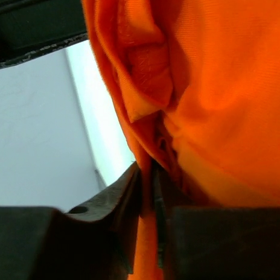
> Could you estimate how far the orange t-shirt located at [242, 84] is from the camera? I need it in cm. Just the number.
7.0
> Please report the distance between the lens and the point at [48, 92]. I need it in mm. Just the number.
550
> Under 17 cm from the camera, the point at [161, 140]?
Yes
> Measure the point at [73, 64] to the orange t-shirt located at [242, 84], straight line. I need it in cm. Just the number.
44.6
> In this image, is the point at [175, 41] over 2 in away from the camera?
Yes
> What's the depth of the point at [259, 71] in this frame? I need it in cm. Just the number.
6.3
